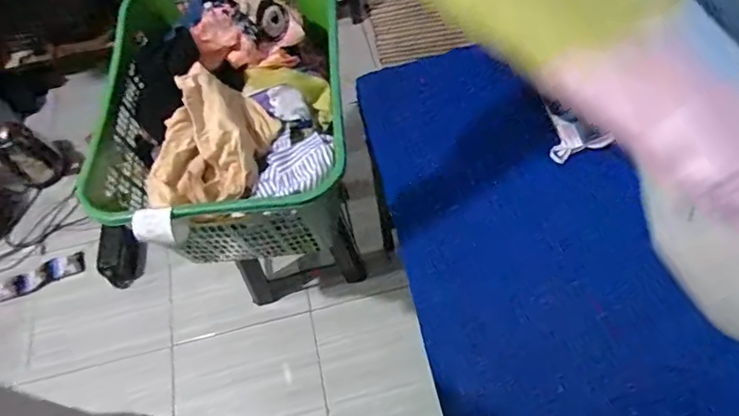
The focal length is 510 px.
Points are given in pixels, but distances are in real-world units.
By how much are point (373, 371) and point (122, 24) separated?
1.031 meters

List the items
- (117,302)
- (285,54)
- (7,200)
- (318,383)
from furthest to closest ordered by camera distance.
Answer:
(7,200)
(117,302)
(318,383)
(285,54)

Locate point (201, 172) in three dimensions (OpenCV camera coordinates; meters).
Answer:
(-0.290, -0.062, 0.895)

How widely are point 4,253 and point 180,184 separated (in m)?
1.144

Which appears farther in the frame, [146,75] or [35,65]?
[35,65]

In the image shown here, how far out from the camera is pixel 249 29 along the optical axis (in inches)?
37.64

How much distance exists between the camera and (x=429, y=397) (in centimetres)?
135.3

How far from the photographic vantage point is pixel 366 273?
1492 mm

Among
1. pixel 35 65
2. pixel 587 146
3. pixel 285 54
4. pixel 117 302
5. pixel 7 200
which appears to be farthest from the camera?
pixel 35 65

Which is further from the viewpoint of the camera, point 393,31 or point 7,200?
point 393,31

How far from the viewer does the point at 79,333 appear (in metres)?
1.559

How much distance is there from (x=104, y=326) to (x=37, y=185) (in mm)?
570

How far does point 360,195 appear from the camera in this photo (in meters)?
1.490

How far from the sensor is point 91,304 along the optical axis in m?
1.577

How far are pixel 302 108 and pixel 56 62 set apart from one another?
4.830ft

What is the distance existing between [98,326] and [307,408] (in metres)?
0.680

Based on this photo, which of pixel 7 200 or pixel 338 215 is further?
pixel 7 200

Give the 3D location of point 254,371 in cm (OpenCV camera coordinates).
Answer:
(-32.1, 45.6, 146.0)

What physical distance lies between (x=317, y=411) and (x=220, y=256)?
599 mm

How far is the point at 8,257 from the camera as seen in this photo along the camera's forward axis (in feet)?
5.434

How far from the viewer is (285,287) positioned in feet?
4.955

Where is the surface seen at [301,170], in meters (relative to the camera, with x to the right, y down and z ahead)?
(-0.120, -0.067, 0.907)

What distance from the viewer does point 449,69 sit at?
2.802ft
